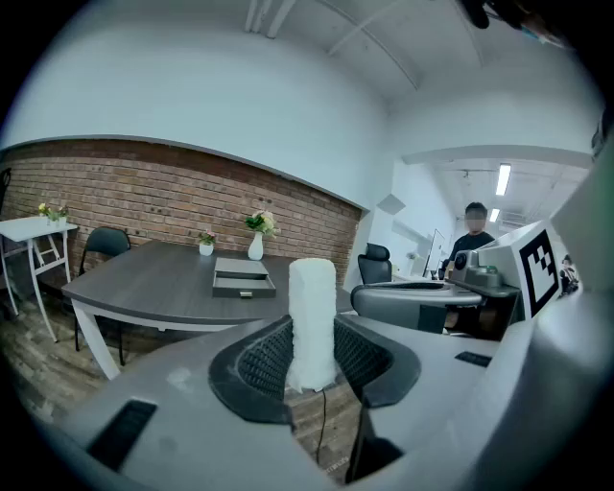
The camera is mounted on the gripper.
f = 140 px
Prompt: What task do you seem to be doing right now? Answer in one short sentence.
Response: I seem to be picking up or moving a fuzzy white object.

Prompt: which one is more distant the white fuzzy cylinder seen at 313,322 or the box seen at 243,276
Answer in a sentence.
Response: Of the white fuzzy cylinder seen at 313,322 and the box seen at 243,276, the camera is farther from the box.

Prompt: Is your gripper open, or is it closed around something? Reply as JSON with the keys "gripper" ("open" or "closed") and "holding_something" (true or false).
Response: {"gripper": "closed", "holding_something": true}

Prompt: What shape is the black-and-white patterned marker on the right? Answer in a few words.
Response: Roughly square

